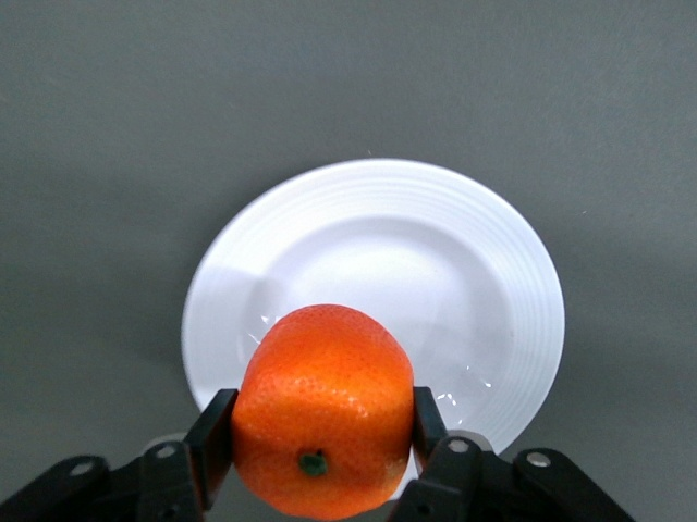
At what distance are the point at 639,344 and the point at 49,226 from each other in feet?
1.29

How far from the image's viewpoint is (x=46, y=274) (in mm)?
255

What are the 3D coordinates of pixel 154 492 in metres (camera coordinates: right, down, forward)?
(-0.043, 0.050, 0.091)

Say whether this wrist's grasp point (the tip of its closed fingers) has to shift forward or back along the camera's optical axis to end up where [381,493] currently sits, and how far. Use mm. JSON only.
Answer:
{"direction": "back", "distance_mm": 30}

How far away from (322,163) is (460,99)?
86 mm

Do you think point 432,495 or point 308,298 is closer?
point 432,495

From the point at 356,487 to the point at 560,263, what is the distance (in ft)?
0.69

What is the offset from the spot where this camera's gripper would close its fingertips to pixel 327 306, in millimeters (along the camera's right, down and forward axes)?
(1, -46, 3)

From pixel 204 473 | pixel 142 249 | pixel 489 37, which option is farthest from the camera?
pixel 142 249

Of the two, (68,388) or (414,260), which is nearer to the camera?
(414,260)

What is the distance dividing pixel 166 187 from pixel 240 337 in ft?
0.32

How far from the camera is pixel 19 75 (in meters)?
0.22

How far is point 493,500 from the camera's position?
0.10 meters

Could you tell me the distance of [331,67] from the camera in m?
0.23

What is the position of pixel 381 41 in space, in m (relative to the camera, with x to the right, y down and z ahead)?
(0.016, -0.121, 0.227)

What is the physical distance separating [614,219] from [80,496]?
11.70 inches

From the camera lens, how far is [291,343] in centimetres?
14.1

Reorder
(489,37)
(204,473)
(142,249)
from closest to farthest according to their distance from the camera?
(204,473) → (489,37) → (142,249)

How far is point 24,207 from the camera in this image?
0.793 ft

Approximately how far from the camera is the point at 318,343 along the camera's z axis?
139 mm

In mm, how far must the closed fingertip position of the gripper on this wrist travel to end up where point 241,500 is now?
204

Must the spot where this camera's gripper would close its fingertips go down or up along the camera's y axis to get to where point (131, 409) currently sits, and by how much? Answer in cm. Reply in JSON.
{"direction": "down", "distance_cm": 3.6}

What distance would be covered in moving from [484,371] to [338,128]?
0.17m

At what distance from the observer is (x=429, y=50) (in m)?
0.23

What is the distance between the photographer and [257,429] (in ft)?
0.42

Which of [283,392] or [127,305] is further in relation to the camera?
[127,305]

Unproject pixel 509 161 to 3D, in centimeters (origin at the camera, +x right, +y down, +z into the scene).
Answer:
(9.4, -6.2, 25.1)
